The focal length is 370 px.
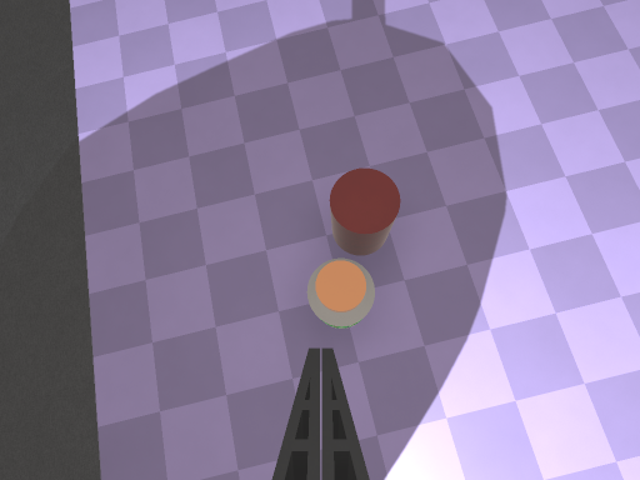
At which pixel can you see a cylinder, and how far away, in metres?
[363, 210], 0.253 metres

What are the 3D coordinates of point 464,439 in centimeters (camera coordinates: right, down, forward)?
(10.8, 14.9, 27.3)

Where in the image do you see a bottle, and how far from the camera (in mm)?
(340, 293), 214 mm

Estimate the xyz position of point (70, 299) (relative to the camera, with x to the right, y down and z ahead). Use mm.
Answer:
(-888, 211, 1300)

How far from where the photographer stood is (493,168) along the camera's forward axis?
1.074 feet

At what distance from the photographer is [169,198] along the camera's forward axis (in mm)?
338

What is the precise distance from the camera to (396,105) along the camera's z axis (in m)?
0.350

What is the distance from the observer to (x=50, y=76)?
1.560 metres

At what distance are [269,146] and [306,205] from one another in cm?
7.0

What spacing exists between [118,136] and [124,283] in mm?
147

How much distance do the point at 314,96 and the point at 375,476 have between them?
33.0 centimetres

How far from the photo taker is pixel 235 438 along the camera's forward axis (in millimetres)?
282

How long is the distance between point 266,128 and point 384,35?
0.155m

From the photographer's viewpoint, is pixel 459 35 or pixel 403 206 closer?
pixel 403 206

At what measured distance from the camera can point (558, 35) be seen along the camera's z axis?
36.0 cm

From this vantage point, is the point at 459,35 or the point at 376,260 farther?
the point at 459,35

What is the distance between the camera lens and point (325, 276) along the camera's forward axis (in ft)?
0.713

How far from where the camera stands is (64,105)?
4.979ft

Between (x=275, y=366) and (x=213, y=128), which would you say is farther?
(x=213, y=128)
